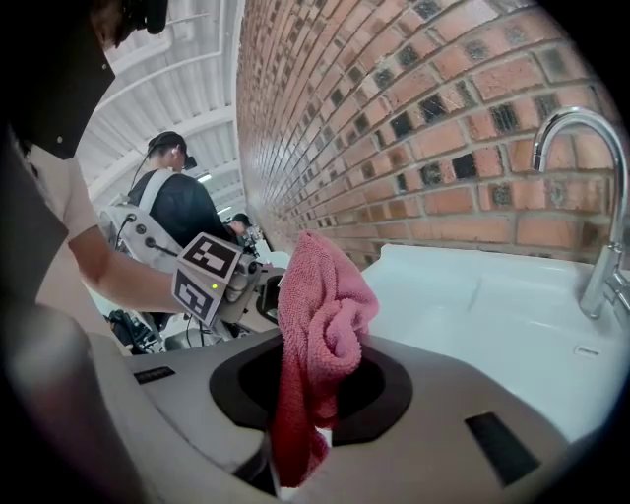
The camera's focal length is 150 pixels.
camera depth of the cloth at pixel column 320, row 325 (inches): 3.3
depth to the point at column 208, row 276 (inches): 5.3
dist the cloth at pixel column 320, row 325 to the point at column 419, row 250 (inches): 15.2
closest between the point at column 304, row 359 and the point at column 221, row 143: point at column 304, row 359
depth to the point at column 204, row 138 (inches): 69.2
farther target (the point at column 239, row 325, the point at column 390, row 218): point at column 390, row 218
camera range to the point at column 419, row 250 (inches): 13.7
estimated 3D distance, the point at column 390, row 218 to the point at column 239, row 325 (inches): 17.2
